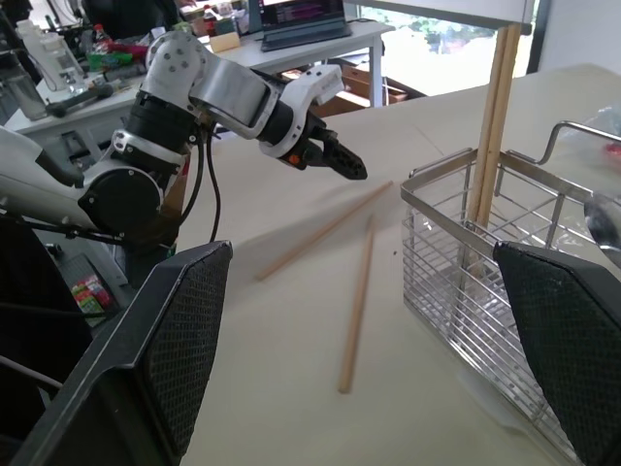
Could you work out the distance between the point at column 450, row 165 and the point at column 188, row 82?
a) 15 cm
b) 23 cm
c) 36 cm
b
Could you work out the distance between the point at column 95, row 52 and the point at column 511, row 273?
a) 340 cm
b) 158 cm
b
Could you work out the distance between the point at column 410, row 244 and the point at column 163, row 336?
a) 14 cm
b) 26 cm
c) 8 cm
d) 4 cm
b
Has the point at column 95, row 52 got more than 75 cm of space between it and the camera?
a) Yes
b) No
a
Camera distance of the point at column 163, row 336?
a) 6 cm
b) 4 cm
a
